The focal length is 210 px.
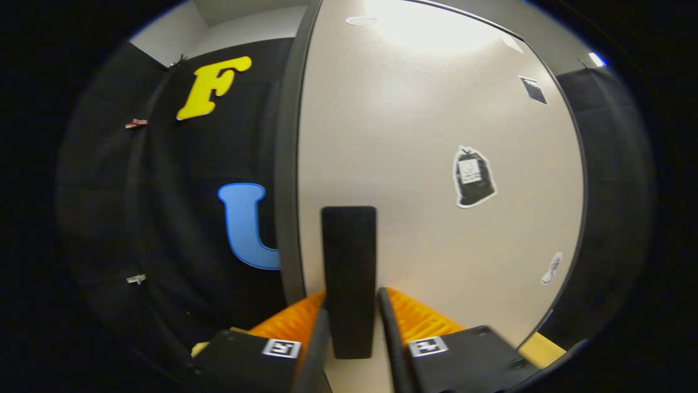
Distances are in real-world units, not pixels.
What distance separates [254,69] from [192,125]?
0.35m

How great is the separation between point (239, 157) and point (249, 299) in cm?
50.5

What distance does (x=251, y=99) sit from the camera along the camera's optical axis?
60.3 cm

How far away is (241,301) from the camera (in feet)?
1.62

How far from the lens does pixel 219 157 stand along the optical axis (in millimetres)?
577

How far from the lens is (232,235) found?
549 millimetres

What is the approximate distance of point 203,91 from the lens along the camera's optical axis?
585mm

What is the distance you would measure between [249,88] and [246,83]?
0.05 meters

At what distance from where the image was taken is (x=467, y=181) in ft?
0.46

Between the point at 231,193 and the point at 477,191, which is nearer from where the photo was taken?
the point at 477,191

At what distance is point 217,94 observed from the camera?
0.59 meters

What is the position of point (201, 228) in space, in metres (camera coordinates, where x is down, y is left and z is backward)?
(0.113, 0.478, -0.539)

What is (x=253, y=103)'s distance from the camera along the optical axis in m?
0.60

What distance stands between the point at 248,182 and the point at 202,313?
0.57 meters

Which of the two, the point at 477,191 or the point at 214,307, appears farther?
the point at 214,307

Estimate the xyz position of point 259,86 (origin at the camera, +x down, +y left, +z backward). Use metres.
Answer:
(-0.462, 0.332, -0.609)

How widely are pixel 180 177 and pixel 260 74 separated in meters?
0.53

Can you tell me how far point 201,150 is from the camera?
57.3cm

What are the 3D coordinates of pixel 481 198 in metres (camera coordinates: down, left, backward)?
(0.001, -0.105, -0.140)

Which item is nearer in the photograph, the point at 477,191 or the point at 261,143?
the point at 477,191

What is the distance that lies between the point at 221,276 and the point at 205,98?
29.55 inches
